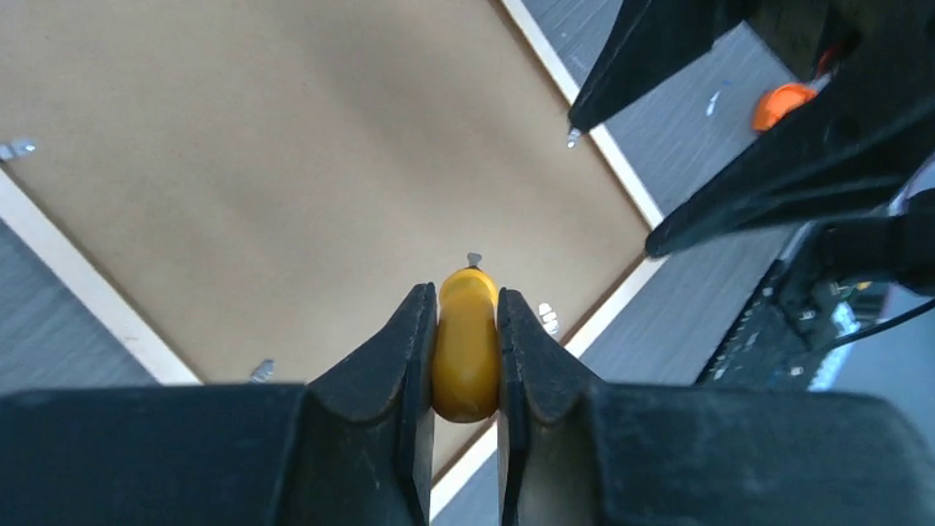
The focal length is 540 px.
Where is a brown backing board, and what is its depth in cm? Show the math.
Location: (257, 118)
Opposite edges: (29, 155), (600, 155)
Apparent size = 600 - 29 = 571 px
Actual size: about 36.2 cm
Depth = focal length * actual size / apparent size = 540 * 36.2 / 571 = 34.2 cm
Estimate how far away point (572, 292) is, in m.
0.403
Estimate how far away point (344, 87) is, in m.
0.344
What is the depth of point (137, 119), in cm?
29.5
